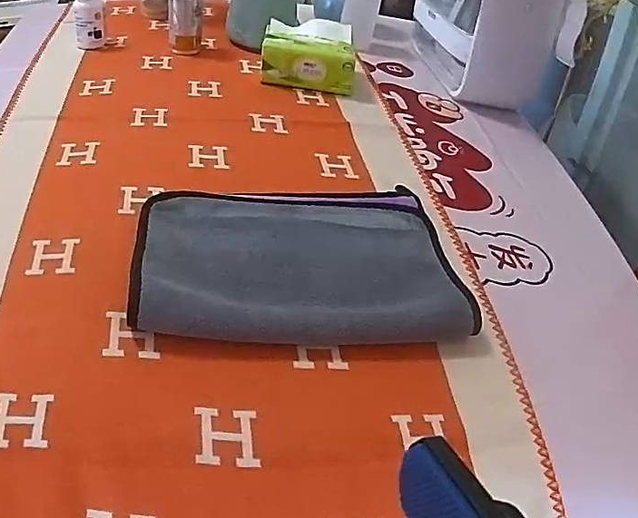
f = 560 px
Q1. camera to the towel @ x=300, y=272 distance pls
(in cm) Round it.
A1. 50 centimeters

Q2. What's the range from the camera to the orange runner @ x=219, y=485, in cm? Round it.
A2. 35 centimeters

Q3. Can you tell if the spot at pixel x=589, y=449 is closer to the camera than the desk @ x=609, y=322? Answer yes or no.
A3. yes

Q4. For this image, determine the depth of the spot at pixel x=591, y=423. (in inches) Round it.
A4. 18 inches

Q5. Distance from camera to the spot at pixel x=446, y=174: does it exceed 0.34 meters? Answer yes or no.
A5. yes

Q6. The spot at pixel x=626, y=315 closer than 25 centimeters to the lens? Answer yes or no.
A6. no

